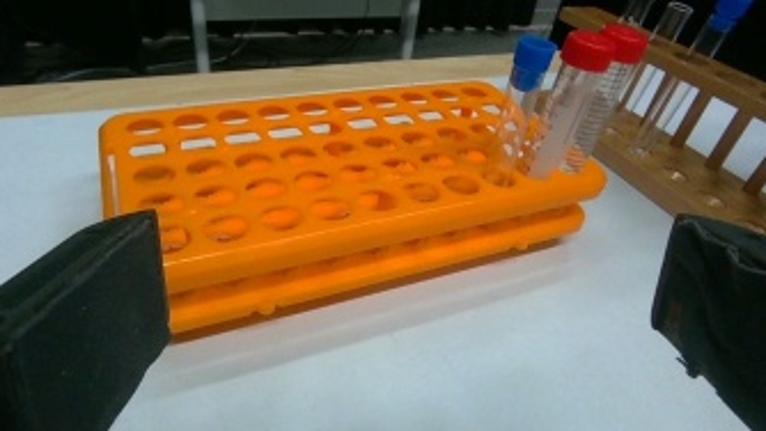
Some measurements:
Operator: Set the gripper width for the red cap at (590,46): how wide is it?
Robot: 21 mm
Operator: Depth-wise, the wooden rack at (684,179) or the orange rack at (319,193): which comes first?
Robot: the orange rack
